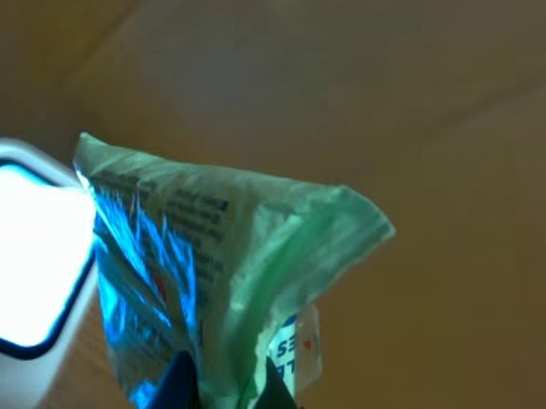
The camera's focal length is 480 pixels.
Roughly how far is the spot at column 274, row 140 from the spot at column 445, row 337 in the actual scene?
Roughly 7.2 inches.

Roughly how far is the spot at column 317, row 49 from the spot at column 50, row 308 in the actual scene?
Roughly 7.2 inches.

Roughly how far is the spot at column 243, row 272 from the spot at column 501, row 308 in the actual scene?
Roughly 10.7 inches.

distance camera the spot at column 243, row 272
Roughly 3.3 inches.

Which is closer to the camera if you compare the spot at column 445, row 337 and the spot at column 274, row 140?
The spot at column 274, row 140.

